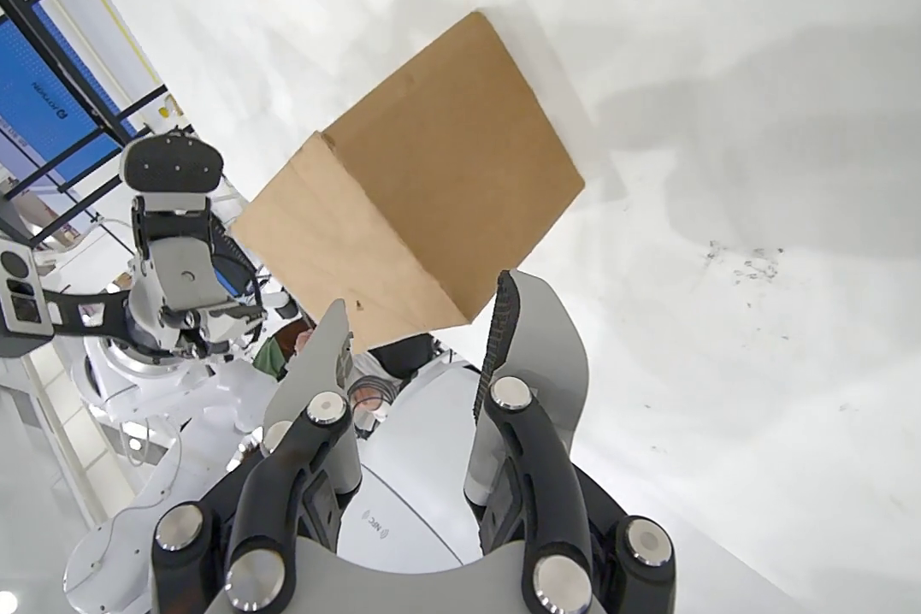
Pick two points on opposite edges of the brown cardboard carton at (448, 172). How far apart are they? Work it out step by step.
Real size: about 13.0 cm
Endpoints: (307, 309), (532, 92)
Apparent size = sqrt((532 - 307)^2 + (309 - 92)^2) = 313 px
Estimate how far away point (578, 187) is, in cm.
16.2
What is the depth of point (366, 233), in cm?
13.4
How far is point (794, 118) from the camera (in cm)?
9.8
